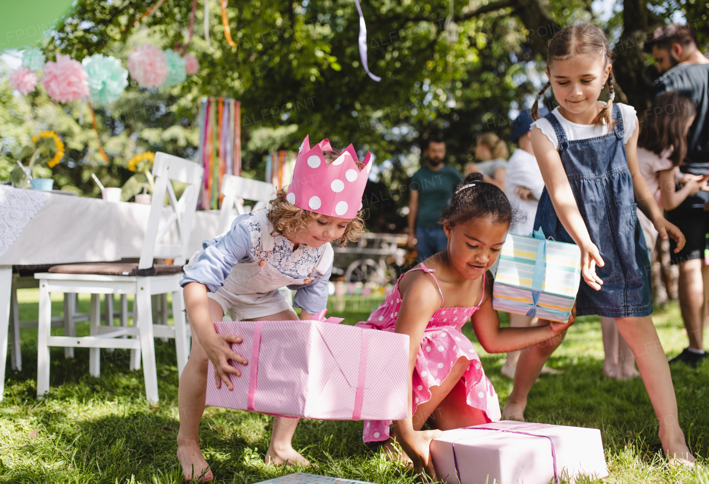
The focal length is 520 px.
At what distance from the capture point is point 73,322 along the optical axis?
3607 mm

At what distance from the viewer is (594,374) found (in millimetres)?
3145

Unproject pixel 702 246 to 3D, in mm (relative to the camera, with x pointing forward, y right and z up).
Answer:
(3006, 2003, -25)

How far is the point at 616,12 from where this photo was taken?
31.7 feet

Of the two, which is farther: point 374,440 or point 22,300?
point 22,300

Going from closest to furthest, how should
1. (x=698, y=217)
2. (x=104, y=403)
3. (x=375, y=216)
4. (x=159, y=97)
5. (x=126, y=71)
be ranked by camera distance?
1. (x=104, y=403)
2. (x=698, y=217)
3. (x=126, y=71)
4. (x=375, y=216)
5. (x=159, y=97)

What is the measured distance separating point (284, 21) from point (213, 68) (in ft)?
3.82

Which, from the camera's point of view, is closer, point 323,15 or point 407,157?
point 323,15

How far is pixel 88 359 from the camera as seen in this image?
142 inches

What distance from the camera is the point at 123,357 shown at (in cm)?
371

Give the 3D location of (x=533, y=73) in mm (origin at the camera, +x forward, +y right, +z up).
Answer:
(13484, 4611, 4347)

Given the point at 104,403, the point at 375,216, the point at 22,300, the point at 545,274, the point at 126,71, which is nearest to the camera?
the point at 545,274

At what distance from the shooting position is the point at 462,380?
1.93 m

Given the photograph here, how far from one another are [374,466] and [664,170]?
7.39ft

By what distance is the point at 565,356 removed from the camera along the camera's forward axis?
3.74 metres

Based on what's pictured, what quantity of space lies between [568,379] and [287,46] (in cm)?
544

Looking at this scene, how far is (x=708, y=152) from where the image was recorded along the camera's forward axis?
9.80 ft

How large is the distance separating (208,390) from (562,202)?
4.36 ft

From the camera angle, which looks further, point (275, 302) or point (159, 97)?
point (159, 97)

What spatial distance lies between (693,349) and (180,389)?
9.35 ft

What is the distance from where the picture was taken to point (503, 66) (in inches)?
521

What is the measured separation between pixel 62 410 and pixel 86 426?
320mm

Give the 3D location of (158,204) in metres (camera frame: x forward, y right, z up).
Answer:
(2.59, -0.97, 0.18)
